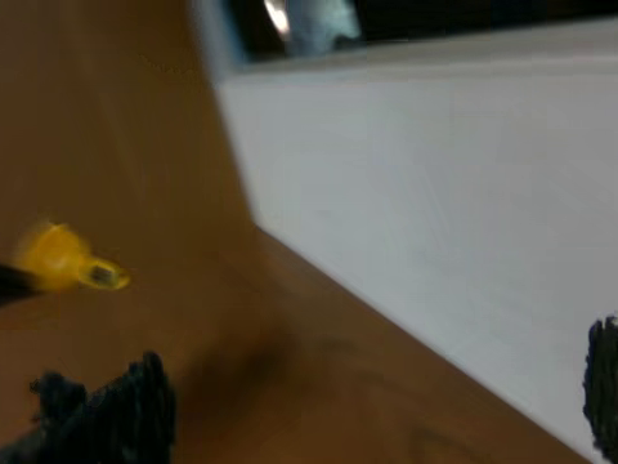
<question>can u tell if the yellow scoop is left or right of gripper</question>
<answer>left</answer>
<question>How far past the fingertips, in the pointing direction, is the yellow scoop (millimeters)? Just the number.</question>
<answer>283</answer>
